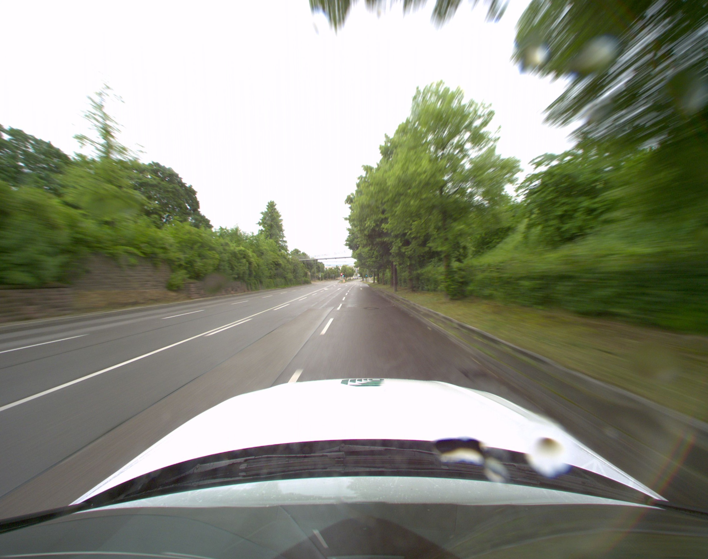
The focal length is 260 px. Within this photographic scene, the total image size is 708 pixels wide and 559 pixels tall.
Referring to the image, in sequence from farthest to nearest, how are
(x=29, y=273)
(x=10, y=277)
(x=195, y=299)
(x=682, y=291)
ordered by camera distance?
(x=195, y=299), (x=29, y=273), (x=10, y=277), (x=682, y=291)

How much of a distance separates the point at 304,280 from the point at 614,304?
216 feet

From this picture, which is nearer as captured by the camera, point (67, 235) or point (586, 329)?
point (586, 329)

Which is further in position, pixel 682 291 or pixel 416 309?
pixel 416 309

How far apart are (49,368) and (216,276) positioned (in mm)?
21002

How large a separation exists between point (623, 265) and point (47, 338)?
1317 centimetres

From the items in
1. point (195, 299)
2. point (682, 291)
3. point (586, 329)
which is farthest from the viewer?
point (195, 299)

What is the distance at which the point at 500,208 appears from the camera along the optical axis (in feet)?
37.5

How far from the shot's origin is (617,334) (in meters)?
4.20

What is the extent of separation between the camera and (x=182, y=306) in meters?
15.7

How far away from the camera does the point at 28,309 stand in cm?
945

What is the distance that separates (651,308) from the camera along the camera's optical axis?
13.4 ft

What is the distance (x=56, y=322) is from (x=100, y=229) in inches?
286

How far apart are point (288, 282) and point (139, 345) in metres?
43.3

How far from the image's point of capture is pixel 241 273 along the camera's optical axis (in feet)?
92.0

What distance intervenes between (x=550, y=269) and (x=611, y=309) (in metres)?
1.71

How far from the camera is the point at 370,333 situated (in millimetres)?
7224

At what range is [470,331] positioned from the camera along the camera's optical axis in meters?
6.35

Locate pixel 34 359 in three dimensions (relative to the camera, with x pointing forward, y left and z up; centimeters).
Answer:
(521, 638, -158)

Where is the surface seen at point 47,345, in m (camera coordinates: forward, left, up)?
(6.31, 7.43, -1.58)

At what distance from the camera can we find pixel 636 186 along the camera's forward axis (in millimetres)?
3529

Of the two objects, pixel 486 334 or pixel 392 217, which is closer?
pixel 486 334

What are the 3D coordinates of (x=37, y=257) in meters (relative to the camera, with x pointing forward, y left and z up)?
(9.56, 11.61, 0.73)
